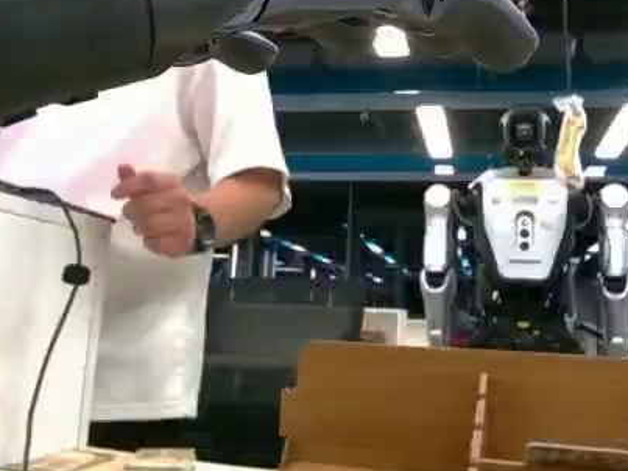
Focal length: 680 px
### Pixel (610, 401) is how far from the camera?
Looks like 30.7 cm.

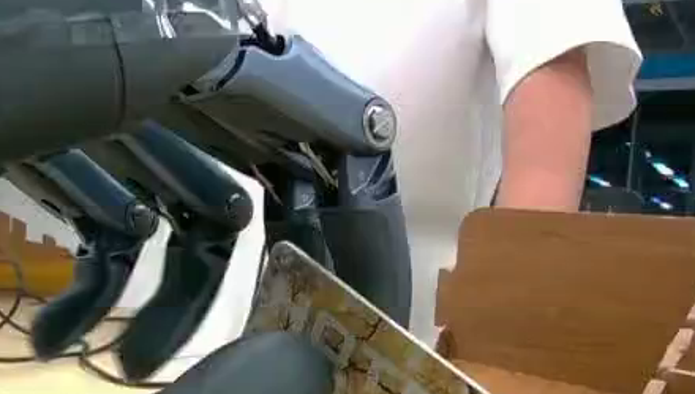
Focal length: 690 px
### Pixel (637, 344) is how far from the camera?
Looks like 22.6 cm.

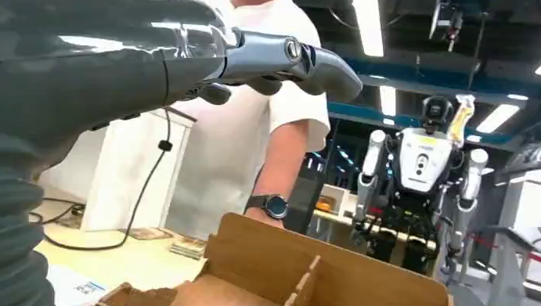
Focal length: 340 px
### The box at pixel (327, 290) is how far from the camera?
Looks like 27.2 cm.

